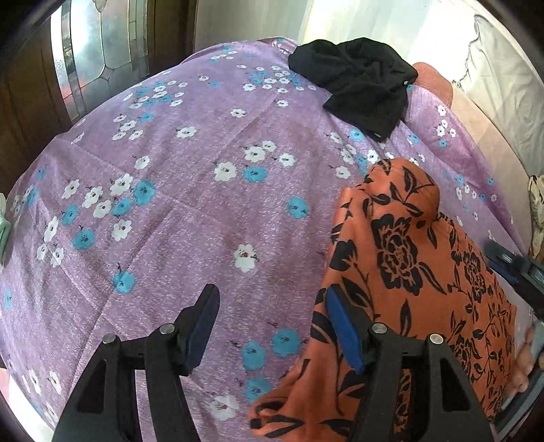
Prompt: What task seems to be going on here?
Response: A gripper seems to be handling clothes or cloths on a bed, perhaps to sort or fold them.

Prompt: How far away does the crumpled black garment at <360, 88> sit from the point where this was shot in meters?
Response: 0.277 m

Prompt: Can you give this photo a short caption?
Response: Gripper over crumpled clothes on a floral sheet

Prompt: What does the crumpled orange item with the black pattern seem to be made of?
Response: It seems to be made of soft, thin fabric.

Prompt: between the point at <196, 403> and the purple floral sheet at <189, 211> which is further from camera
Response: the purple floral sheet at <189, 211>

